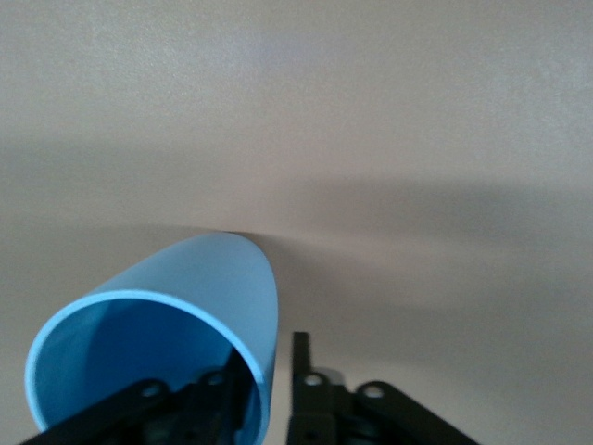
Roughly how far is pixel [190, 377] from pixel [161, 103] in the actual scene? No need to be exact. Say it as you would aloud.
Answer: Fourteen centimetres.
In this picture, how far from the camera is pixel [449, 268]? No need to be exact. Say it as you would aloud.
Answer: Twenty-one centimetres.
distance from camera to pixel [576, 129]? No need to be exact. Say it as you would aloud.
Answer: Eighteen centimetres.
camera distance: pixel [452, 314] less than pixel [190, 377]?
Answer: No.
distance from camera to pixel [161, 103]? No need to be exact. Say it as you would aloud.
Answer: Nineteen centimetres.
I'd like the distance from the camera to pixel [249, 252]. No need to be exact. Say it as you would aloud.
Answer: Eighteen centimetres.
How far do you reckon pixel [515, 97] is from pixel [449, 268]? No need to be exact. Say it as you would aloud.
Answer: Ten centimetres.
